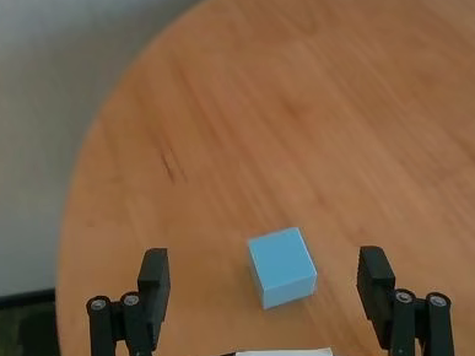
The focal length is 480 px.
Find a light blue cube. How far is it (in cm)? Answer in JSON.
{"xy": [284, 270], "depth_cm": 25.7}
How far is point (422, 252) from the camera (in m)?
0.290
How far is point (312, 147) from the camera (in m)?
0.344
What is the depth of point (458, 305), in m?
0.269
